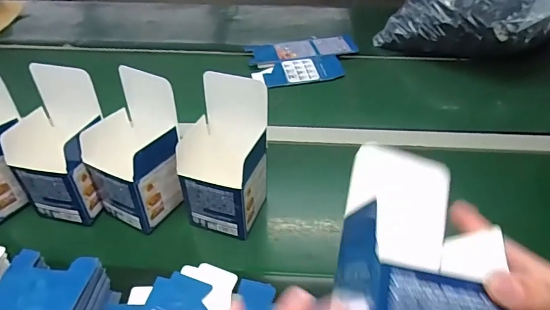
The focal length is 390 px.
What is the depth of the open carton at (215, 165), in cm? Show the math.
Edge pixels: (223, 73), (221, 232)
Real size ≈ 19.8 cm
Size in the image = sqrt((223 - 221)^2 + (232 - 73)^2) = 159 px
Distance = focal length * real size / size in the image = 390 * 19.8 / 159 = 48.6 cm
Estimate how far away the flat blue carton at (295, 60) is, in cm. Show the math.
Edge pixels: (250, 64), (358, 51)
Real size ≈ 23.3 cm
Size in the image = sqrt((358 - 250)^2 + (64 - 51)^2) = 109 px
Distance = focal length * real size / size in the image = 390 * 23.3 / 109 = 83.4 cm
